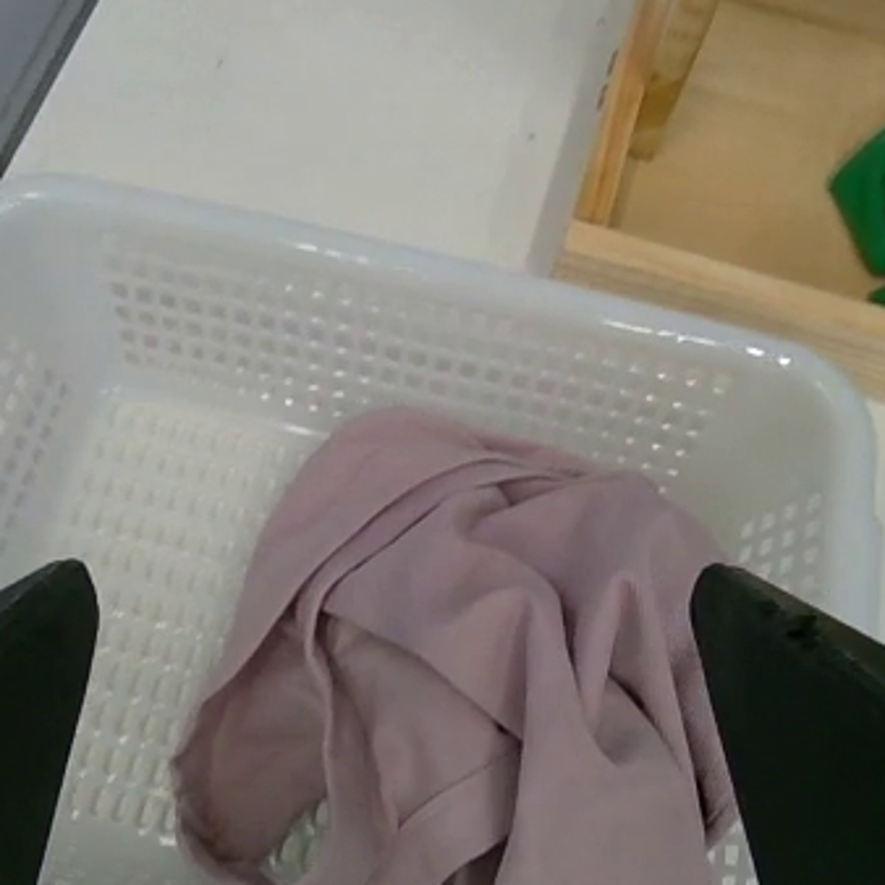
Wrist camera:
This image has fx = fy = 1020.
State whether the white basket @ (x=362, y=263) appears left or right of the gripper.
Left.
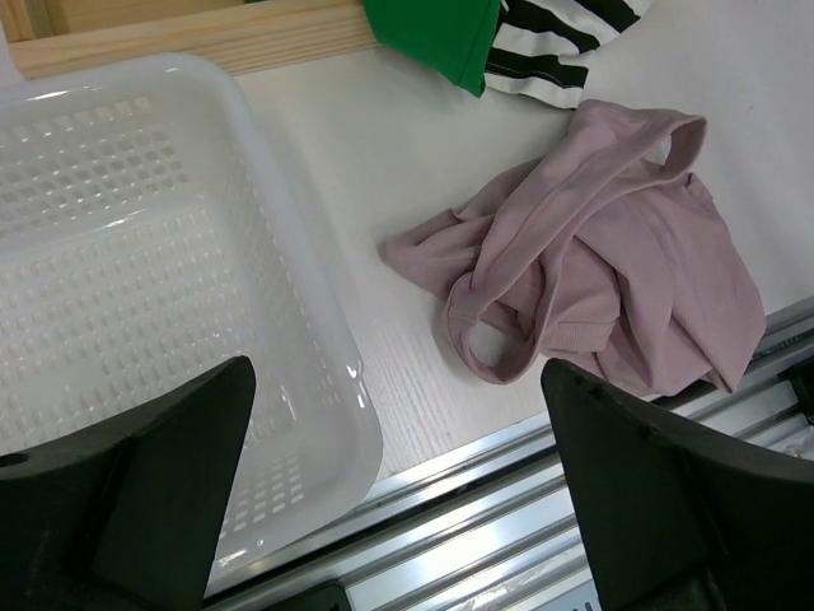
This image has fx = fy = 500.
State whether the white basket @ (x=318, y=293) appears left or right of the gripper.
Left.
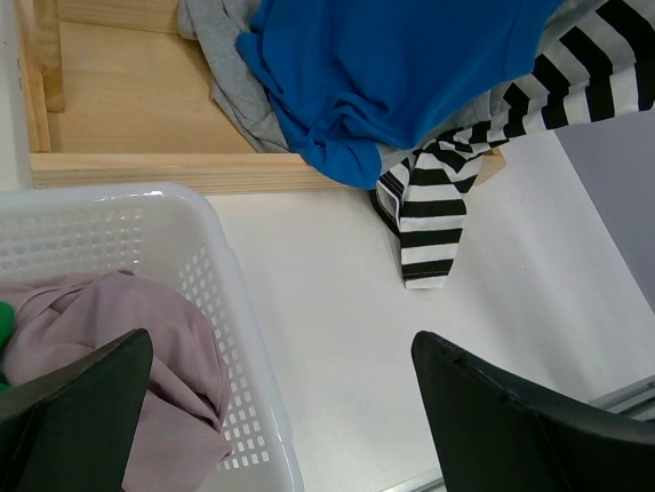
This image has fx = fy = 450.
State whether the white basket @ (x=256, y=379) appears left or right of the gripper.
Left.
